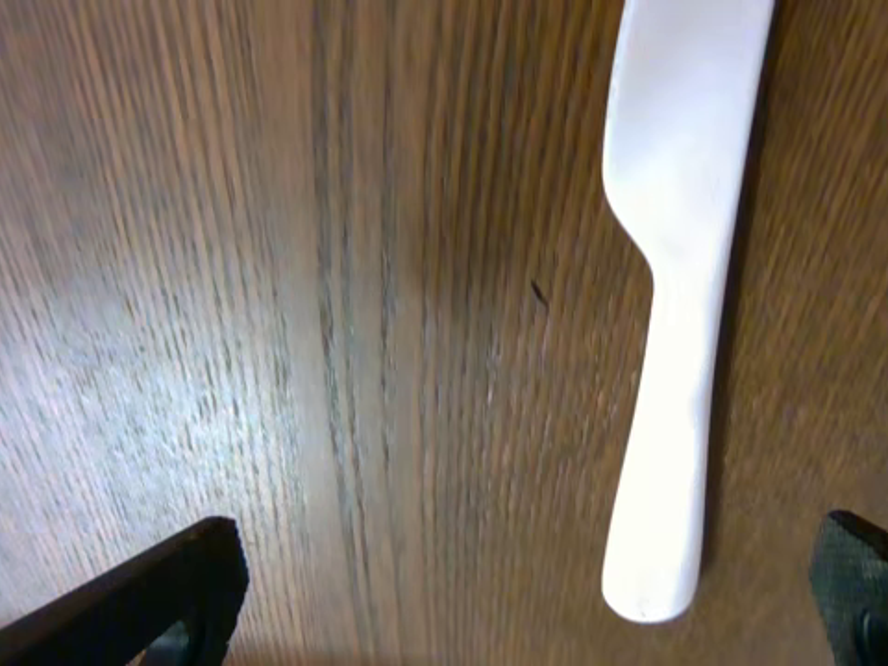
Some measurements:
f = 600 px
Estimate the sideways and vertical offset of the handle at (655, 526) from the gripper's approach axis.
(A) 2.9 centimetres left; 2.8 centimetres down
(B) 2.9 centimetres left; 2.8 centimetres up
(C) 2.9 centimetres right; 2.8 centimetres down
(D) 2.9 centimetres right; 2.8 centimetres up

(C)

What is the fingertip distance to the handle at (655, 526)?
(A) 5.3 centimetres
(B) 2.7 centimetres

(A)

